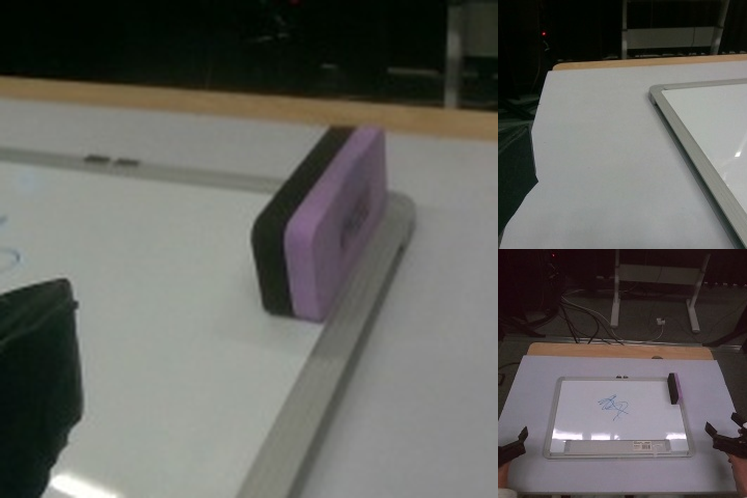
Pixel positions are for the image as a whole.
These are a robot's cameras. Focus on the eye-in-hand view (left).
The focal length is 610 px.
Between the purple-and-black eraser at pixel x=322, y=223 and point x=308, y=122, the greater distance from the camera belongs to point x=308, y=122.
Between point x=251, y=1 and point x=85, y=479, the greater distance from the camera belongs to point x=251, y=1.
Between point x=29, y=212 and point x=470, y=52, the greater distance from the camera belongs to point x=470, y=52.
Between point x=110, y=403 and point x=207, y=218, the greater distance from the camera belongs to point x=207, y=218.
